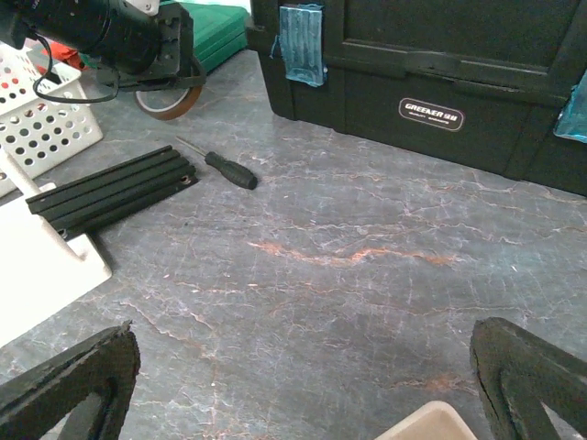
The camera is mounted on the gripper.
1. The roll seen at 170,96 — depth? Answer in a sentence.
I'd estimate 34.8 centimetres.
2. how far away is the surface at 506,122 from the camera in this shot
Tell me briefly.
29.9 centimetres or so.
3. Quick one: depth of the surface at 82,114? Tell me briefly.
Somewhere near 42.1 centimetres.
